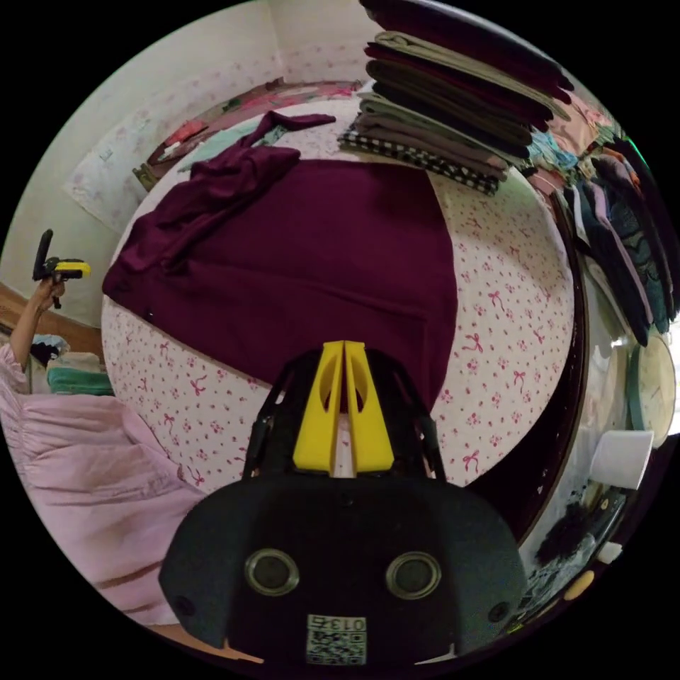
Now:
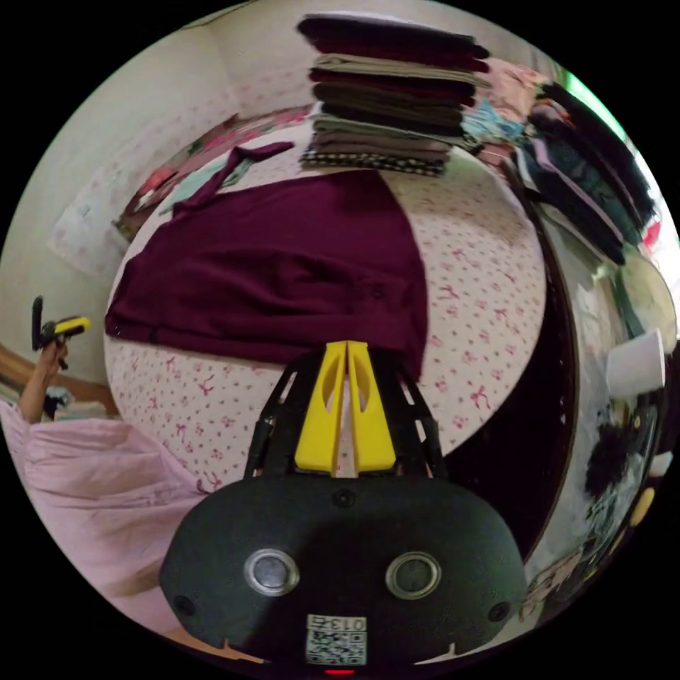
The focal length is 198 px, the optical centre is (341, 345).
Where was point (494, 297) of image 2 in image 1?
[517, 356]
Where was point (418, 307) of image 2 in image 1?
[437, 355]
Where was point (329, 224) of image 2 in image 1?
[360, 225]
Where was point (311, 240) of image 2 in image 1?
[335, 242]
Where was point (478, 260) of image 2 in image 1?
[512, 309]
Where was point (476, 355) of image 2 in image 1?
[482, 418]
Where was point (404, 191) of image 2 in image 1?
[450, 203]
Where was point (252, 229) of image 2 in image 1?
[271, 211]
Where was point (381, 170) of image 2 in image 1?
[429, 171]
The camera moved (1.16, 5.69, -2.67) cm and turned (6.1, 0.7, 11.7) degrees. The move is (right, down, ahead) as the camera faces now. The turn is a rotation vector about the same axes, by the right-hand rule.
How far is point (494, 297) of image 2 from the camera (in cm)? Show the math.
Same point in image 1: (517, 356)
Lens distortion: too large to triangulate
Depth ≈ 23.0 cm
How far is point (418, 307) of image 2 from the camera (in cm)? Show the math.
Same point in image 1: (437, 355)
Lens distortion: too large to triangulate
Depth ≈ 22.8 cm
